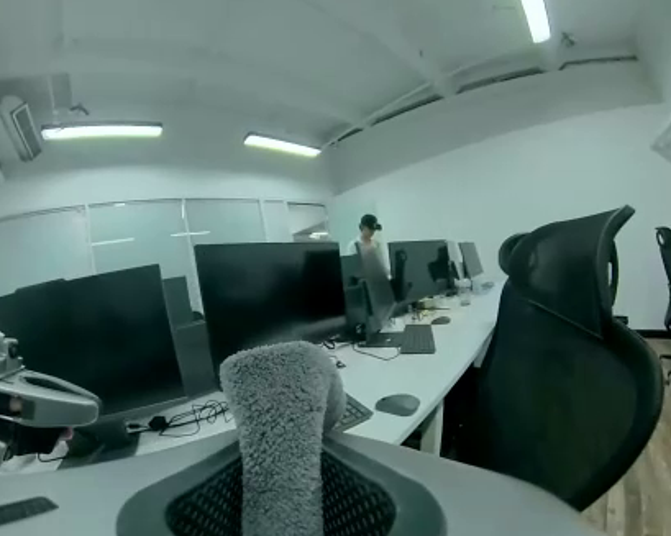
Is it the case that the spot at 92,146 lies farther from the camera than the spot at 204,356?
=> yes
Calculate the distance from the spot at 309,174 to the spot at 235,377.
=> They're about 5.18 m apart.
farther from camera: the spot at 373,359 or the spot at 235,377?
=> The spot at 373,359 sits farther back.
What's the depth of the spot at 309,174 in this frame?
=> I'd estimate 4.87 m.
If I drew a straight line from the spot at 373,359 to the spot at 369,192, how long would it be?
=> Straight line: 4.14 m.
